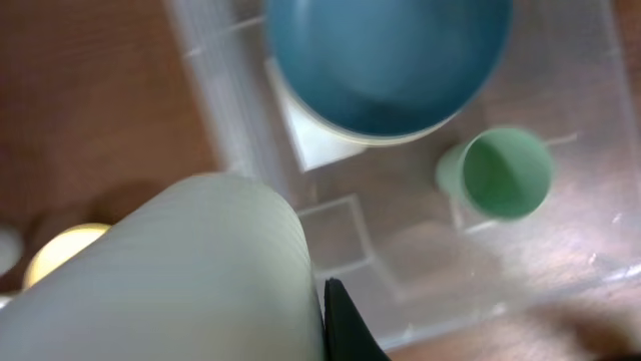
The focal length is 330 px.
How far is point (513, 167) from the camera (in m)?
0.295
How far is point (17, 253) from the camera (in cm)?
36.0
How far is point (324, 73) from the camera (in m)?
0.326
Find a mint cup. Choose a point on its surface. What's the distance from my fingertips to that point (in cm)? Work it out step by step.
Where the fingertips would meet: pixel (318, 296), depth: about 9.5 cm
Mint cup: pixel (495, 170), depth: about 31.9 cm
Ahead = object depth - fingertip depth = 31.9 - 9.5 = 22.4 cm
Right of the fingertips: about 17.2 cm
Down from the fingertips: about -4.4 cm
Distance = sqrt(ahead^2 + right^2 + down^2) = sqrt(22.4^2 + 17.2^2 + (-4.4)^2) = 28.6 cm
